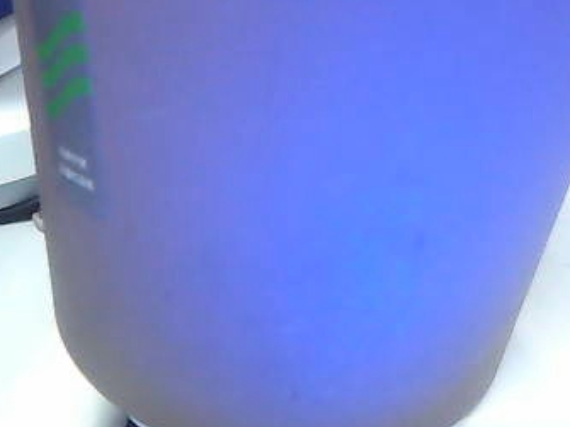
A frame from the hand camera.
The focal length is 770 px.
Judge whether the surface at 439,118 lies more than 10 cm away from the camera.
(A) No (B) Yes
(B) Yes
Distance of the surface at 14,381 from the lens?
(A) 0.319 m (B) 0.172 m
(A) 0.319 m
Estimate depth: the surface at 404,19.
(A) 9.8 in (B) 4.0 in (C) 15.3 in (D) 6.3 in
(D) 6.3 in
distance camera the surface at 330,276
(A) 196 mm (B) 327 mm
(A) 196 mm
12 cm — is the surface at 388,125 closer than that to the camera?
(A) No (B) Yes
(A) No
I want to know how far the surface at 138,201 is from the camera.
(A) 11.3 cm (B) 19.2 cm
(B) 19.2 cm
